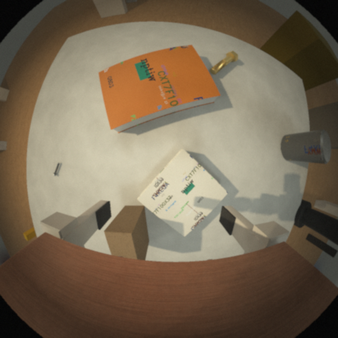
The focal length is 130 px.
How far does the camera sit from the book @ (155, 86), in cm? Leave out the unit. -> 18.4
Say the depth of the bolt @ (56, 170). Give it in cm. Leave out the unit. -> 22.1
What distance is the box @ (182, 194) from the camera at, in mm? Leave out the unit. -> 197
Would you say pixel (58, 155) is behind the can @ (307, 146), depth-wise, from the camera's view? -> yes
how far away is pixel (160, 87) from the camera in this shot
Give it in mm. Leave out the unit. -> 184
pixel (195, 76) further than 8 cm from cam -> yes
